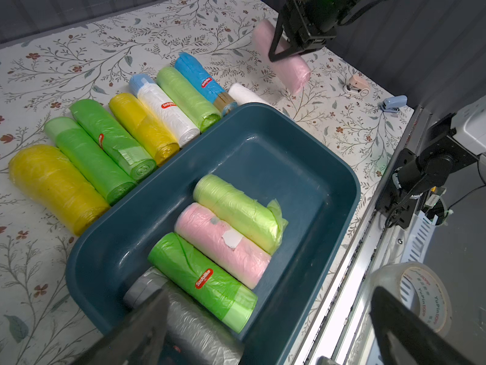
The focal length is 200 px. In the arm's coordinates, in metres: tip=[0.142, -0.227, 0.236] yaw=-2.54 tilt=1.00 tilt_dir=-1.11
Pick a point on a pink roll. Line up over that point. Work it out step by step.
Pink roll: pixel (227, 247)
Where the gripper would land: (236, 303)
Offset right in the image ≈ -0.016 m
Offset up in the image ≈ 0.057 m
Image right, in the arm's axes = (cos(yaw), sin(yaw)) = (cos(-2.54), sin(-2.54)) = (-0.824, -0.566)
Image up, in the arm's axes = (-sin(yaw), cos(yaw)) = (0.566, -0.824)
Move = offset right * image right + offset up * image up = -0.016 * (-0.824, -0.566) + 0.057 * (0.566, -0.824) = (0.045, -0.038) m
Goal = tip + move = (0.142, -0.227) + (0.045, -0.038) = (0.187, -0.265) m
Length of the move = sqrt(0.045^2 + (-0.038)^2) = 0.059 m
Already lined up (within 0.02 m)? 0.059 >= 0.02, so no
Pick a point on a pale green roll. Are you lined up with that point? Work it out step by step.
Pale green roll: pixel (259, 222)
Where the gripper would land: (236, 303)
Offset right in the image ≈ 0.025 m
Offset up in the image ≈ 0.091 m
Image right, in the arm's axes = (cos(yaw), sin(yaw)) = (cos(-2.54), sin(-2.54)) = (-0.824, -0.566)
Image up, in the arm's axes = (-sin(yaw), cos(yaw)) = (0.566, -0.824)
Move = offset right * image right + offset up * image up = 0.025 * (-0.824, -0.566) + 0.091 * (0.566, -0.824) = (0.031, -0.089) m
Goal = tip + move = (0.142, -0.227) + (0.031, -0.089) = (0.173, -0.316) m
Length of the move = sqrt(0.031^2 + (-0.089)^2) = 0.094 m
Lined up (within 0.02 m)? 0.094 >= 0.02, so no
